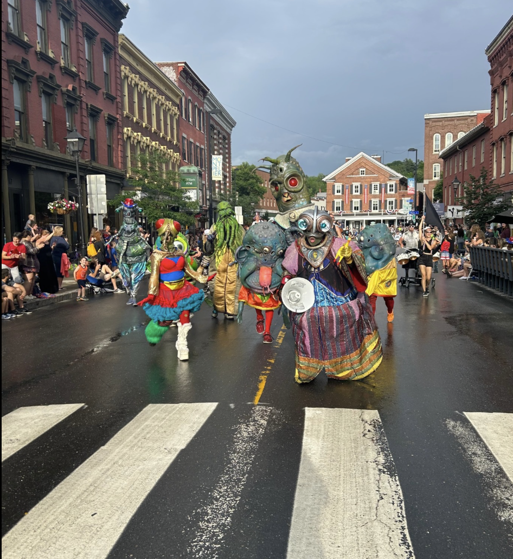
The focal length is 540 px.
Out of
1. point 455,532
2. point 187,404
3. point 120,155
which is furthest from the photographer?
point 120,155

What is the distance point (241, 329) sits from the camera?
32.8 ft

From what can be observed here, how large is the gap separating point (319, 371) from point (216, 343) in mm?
2937

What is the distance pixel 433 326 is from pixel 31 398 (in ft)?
22.9

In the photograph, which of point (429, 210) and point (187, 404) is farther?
point (429, 210)

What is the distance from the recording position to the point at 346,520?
3377 millimetres

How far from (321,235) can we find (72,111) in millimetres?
22718

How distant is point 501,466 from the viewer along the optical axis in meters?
4.12

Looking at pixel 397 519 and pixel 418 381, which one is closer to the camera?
pixel 397 519

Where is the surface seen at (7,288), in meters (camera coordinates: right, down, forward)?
(-5.42, 0.20, 11.84)

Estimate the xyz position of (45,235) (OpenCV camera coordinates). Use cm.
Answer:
(-559, -118, 1439)

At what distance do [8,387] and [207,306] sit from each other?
6.94 meters

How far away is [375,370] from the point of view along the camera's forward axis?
6594mm

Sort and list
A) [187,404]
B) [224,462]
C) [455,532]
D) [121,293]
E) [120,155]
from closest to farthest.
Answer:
[455,532], [224,462], [187,404], [121,293], [120,155]

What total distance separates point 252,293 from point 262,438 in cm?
414

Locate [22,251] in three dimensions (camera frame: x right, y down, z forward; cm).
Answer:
(-536, -63, 1245)

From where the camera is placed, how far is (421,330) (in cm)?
961

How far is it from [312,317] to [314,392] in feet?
2.73

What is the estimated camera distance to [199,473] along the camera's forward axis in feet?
13.3

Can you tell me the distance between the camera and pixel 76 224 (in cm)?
2602

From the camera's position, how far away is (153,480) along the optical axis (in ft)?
12.9

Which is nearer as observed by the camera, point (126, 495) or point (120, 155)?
point (126, 495)

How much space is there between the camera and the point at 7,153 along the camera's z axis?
63.6ft
